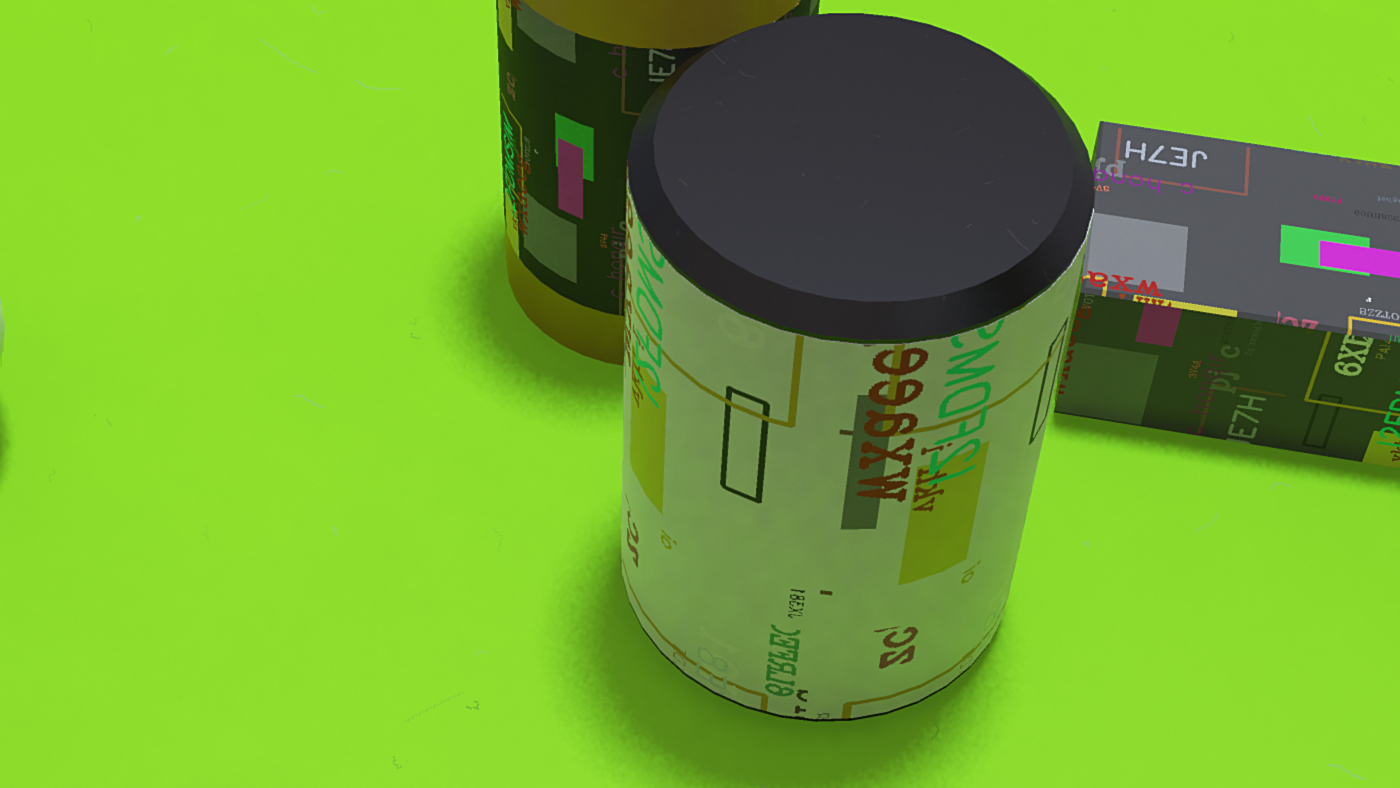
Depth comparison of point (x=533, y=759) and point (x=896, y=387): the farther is point (x=533, y=759).
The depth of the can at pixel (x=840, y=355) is 358 mm.
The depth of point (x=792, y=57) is 390 mm.
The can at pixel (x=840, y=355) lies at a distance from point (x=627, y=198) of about 47 mm.
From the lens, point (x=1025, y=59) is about 559 mm away.
